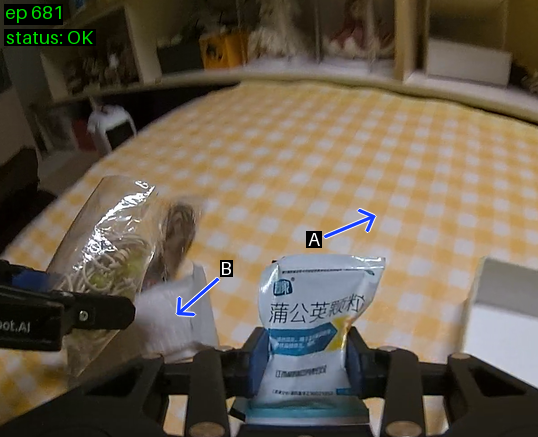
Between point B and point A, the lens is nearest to point B.
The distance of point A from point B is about 212 mm.
